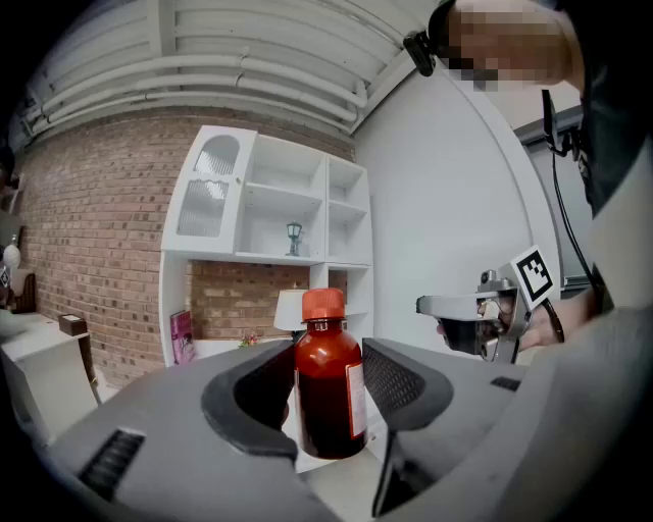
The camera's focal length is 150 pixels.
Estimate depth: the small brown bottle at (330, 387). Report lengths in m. It's roughly 0.088 metres from the lens.
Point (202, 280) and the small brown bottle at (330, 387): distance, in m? About 0.946 metres.
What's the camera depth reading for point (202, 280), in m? 0.721 metres from the camera.
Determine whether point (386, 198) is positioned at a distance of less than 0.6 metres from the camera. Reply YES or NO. NO
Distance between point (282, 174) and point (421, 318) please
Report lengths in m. About 1.224 metres.
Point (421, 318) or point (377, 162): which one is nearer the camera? Looks like point (421, 318).
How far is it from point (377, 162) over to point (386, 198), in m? roughly 0.365 metres
